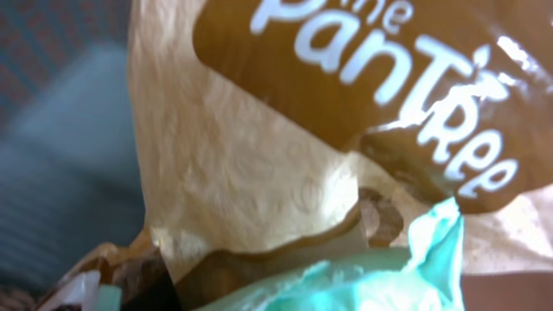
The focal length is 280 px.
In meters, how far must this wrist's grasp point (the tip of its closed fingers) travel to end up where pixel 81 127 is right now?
0.43

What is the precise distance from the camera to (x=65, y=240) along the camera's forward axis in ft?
1.22

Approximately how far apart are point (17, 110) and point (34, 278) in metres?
0.22

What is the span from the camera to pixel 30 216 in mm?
361

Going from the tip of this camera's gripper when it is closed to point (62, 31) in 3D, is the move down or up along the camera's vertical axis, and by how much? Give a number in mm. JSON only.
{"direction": "up", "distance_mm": 202}

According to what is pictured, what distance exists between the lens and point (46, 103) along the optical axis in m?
0.40

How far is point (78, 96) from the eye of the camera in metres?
0.42

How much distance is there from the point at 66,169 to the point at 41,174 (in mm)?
28

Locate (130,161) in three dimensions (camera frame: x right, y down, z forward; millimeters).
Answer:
(-223, 8, 423)

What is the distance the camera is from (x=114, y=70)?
0.45 metres

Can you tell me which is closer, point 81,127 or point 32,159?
point 32,159

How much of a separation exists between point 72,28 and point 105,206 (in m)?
0.25

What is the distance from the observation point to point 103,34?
0.43 m

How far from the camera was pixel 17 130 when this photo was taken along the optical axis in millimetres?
375

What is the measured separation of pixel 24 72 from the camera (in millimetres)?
356

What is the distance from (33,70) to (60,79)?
0.139 ft

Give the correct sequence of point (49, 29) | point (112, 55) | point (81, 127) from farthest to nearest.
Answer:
point (112, 55)
point (81, 127)
point (49, 29)

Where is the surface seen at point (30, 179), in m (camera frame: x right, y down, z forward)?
(-0.327, 0.030, 0.368)

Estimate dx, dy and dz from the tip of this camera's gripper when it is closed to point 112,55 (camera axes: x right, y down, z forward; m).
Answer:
(-0.267, -0.197, 0.357)

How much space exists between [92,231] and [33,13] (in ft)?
0.91

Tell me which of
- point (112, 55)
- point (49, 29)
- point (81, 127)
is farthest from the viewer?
point (112, 55)

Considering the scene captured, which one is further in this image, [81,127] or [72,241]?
[81,127]

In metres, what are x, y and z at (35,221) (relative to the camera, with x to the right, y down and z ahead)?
(-0.315, 0.085, 0.362)

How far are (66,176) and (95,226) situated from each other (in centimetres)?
8.0

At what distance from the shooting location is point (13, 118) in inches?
14.75
